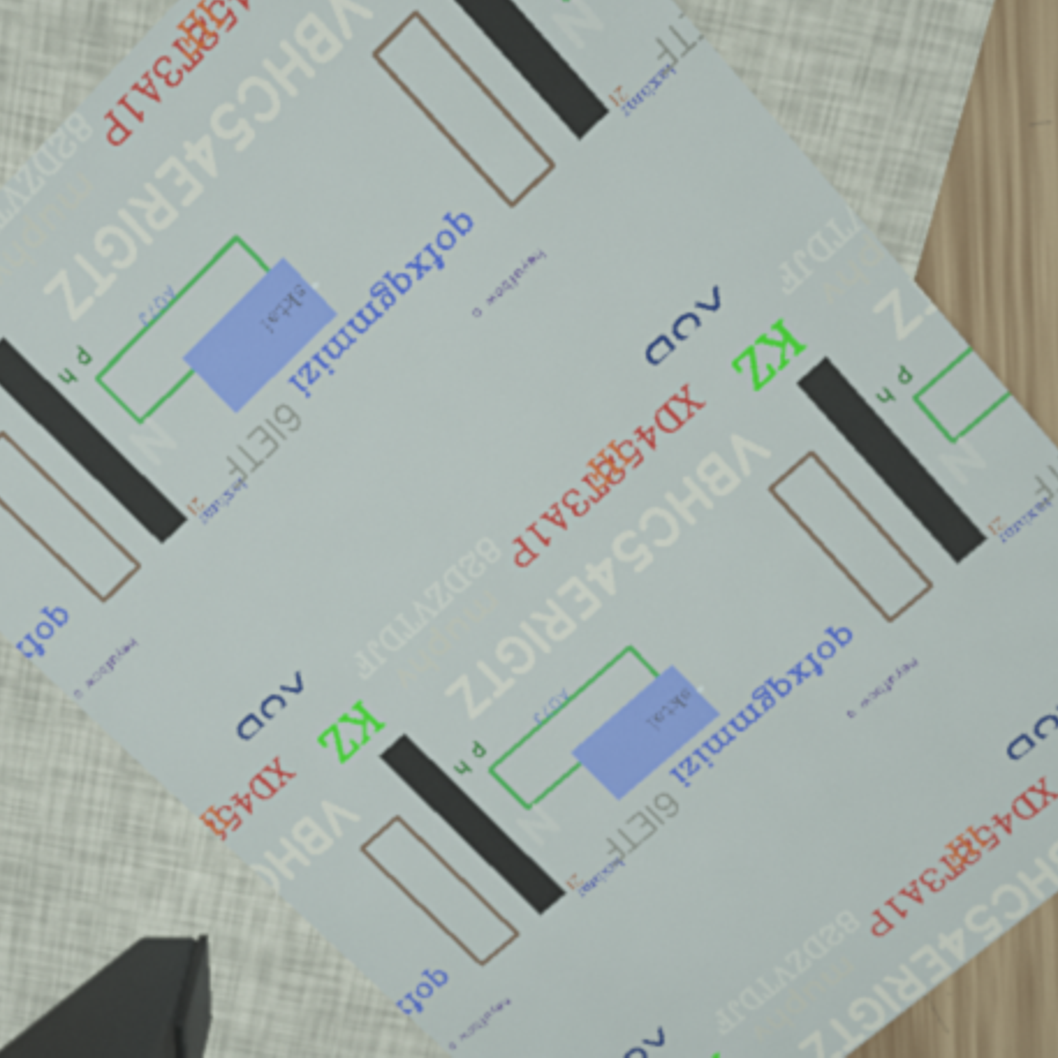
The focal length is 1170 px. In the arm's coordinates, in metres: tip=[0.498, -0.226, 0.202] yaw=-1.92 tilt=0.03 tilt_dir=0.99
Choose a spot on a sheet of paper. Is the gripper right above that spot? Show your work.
Sheet of paper: pixel (529, 512)
Going straight down, the gripper lands at: (532, 580)
Gap right in the picture ≈ 0.000 m
Gap up in the picture ≈ 0.016 m
Picture right, in the arm's axes = (cos(yaw), sin(yaw)) = (cos(-1.92), sin(-1.92)) = (-0.342, -0.940)
Picture up, in the arm's axes = (-sin(yaw), cos(yaw)) = (0.940, -0.342)
Move = gap right × picture right + gap up × picture up = 0.000 × (-0.342, -0.940) + 0.016 × (0.940, -0.342) = (0.015, -0.005) m
Goal = tip + move = (0.498, -0.226) + (0.015, -0.005) = (0.513, -0.231) m
Distance to move = √(0.015² + (-0.005)²) = 0.016 m
Lined up (within 0.02 m)? 0.016 < 0.02, so yes
